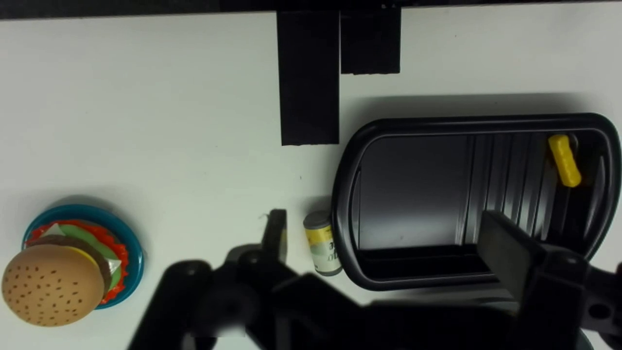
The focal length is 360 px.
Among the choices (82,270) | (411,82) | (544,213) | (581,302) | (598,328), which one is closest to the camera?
(581,302)

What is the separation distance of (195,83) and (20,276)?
182 mm

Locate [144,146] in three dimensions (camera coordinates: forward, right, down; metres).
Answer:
(0.293, -0.138, -0.025)

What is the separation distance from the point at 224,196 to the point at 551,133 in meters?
0.302

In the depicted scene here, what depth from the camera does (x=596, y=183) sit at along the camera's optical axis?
0.316 m

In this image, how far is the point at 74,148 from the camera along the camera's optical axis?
288mm

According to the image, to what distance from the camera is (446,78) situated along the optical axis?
12.14 inches

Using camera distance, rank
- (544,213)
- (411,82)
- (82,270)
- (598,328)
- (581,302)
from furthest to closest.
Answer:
(544,213)
(411,82)
(82,270)
(598,328)
(581,302)

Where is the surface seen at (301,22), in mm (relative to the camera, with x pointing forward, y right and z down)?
(282, -8, -122)

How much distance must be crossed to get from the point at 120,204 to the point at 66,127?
73 millimetres

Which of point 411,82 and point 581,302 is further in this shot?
point 411,82

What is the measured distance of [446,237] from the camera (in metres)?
0.346

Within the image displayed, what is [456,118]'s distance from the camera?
0.299 metres

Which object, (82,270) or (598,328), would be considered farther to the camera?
(82,270)

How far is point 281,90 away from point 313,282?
223mm

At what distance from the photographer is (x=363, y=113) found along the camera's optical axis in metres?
0.308

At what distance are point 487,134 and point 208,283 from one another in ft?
0.971

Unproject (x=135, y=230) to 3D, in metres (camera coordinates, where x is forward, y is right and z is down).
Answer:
(0.312, -0.154, 0.047)

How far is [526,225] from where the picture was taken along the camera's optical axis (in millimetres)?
352

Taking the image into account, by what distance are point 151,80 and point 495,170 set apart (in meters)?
0.309

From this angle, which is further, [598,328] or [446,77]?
[446,77]

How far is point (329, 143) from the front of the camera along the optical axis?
311 millimetres

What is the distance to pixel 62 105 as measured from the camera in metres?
0.278
